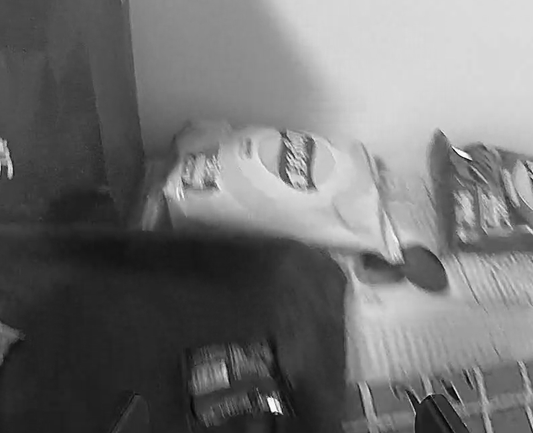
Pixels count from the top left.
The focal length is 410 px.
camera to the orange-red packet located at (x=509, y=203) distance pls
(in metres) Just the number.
0.33

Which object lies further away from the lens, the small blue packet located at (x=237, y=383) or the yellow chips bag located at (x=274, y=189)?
yellow chips bag

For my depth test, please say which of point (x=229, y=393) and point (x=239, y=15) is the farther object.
point (x=239, y=15)

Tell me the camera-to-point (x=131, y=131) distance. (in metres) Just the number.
0.31

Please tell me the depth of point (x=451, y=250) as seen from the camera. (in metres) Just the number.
0.32

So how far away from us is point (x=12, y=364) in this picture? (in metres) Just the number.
0.21

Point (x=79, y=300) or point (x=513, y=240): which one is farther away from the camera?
point (x=513, y=240)

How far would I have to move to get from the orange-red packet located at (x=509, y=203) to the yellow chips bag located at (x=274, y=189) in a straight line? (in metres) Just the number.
0.22

